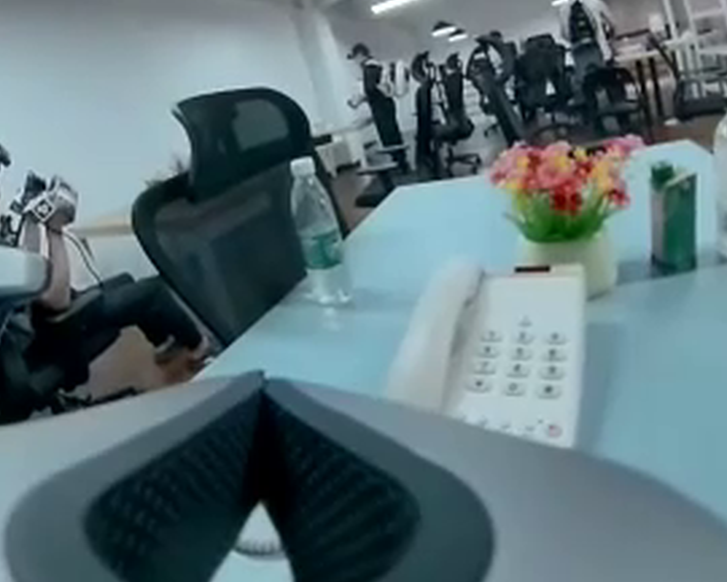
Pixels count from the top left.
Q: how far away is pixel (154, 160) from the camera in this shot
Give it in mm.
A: Its depth is about 2700 mm.
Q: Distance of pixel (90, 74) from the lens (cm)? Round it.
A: Around 212 cm.
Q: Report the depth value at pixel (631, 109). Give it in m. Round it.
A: Roughly 3.04 m.
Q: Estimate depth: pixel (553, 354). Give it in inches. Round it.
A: Approximately 15 in.
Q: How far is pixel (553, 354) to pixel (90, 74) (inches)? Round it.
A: ~121 in
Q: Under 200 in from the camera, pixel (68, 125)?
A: Yep
